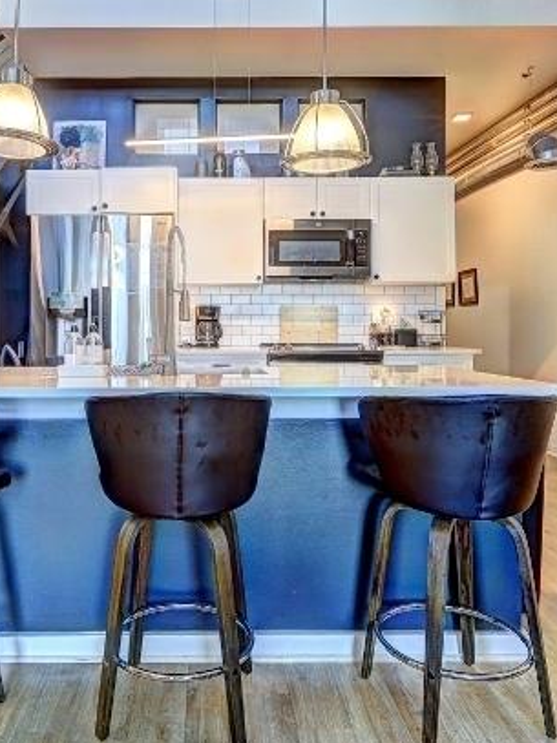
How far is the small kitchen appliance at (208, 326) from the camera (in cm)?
467.0
